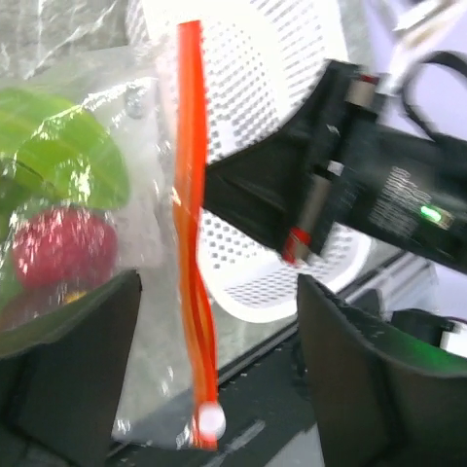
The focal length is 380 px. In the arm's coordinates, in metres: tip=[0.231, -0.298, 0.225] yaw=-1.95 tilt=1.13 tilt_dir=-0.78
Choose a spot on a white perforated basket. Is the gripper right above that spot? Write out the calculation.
White perforated basket: pixel (268, 48)
Going straight down, the gripper lands at: (62, 276)
Gap right in the picture ≈ 0.215 m
Gap up in the picture ≈ 0.279 m
Picture right, in the arm's axes = (cos(yaw), sin(yaw)) = (cos(-1.95), sin(-1.95)) = (-0.370, -0.929)
Picture up, in the arm's axes = (-sin(yaw), cos(yaw)) = (0.929, -0.370)
Move = gap right × picture right + gap up × picture up = 0.215 × (-0.370, -0.929) + 0.279 × (0.929, -0.370) = (0.180, -0.303) m
Target = tip + move = (0.231, -0.298) + (0.180, -0.303) = (0.411, -0.601) m
Length of the move = √(0.180² + (-0.303)²) = 0.352 m
Lined up (within 0.02 m)? 0.352 ≥ 0.02, so no
